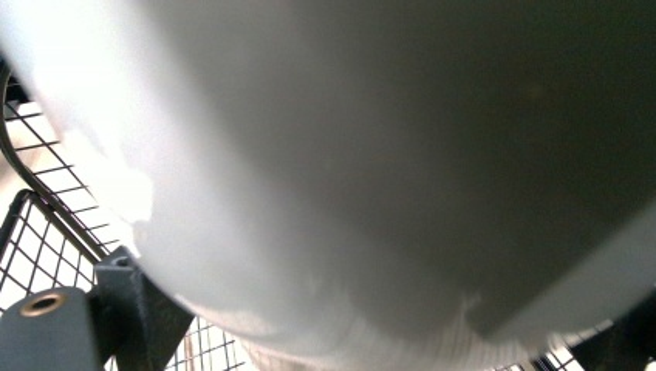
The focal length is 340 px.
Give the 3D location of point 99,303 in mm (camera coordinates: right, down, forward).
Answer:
(-45, 24, 66)

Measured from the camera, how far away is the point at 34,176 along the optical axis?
141 millimetres

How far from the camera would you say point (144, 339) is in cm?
6.8

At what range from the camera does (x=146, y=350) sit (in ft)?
0.223

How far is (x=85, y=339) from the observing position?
55 millimetres

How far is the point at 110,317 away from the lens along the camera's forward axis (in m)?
0.066

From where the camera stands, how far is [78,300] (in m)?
0.061

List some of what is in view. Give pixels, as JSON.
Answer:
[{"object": "tumbler", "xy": [387, 155]}]

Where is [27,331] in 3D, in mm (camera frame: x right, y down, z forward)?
(-49, 24, 55)

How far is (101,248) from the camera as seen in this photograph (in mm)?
177

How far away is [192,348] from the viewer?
0.613 feet
